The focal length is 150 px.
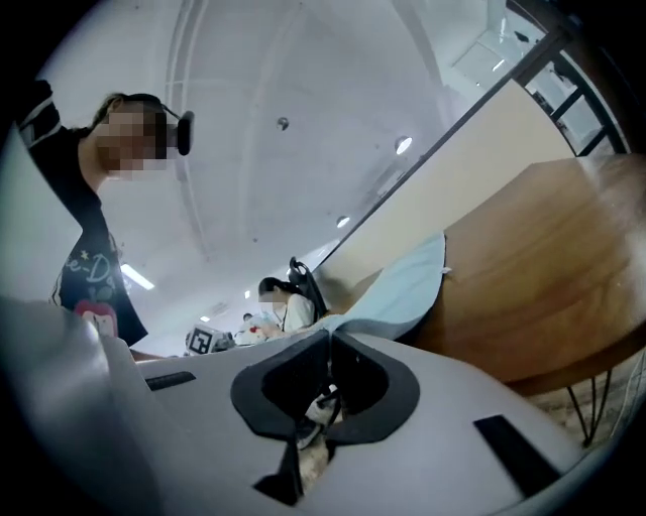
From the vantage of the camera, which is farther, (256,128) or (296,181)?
(296,181)

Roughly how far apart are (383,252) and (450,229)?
35.0 centimetres

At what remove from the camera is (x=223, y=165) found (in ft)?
7.268

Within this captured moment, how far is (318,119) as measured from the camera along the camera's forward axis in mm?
2455

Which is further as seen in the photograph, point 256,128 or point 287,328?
point 256,128

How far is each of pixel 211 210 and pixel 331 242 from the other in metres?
4.367

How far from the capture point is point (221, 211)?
297.8cm

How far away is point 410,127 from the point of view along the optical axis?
3.476 metres

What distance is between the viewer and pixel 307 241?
5564 millimetres

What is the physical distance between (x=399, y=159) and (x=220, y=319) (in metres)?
8.690

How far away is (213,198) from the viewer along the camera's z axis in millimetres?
2588

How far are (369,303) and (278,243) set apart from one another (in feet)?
16.141

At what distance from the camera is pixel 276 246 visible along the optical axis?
4.934m

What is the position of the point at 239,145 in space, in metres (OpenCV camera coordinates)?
(-1.572, -1.939, 2.103)

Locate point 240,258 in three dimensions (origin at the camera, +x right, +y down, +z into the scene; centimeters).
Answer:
(-276.4, 8.4, 436.7)

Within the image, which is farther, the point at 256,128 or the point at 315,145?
the point at 315,145

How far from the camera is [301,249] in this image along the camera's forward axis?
561.6cm

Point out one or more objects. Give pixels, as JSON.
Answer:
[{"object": "table", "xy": [546, 272]}, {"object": "towel", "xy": [404, 292]}]
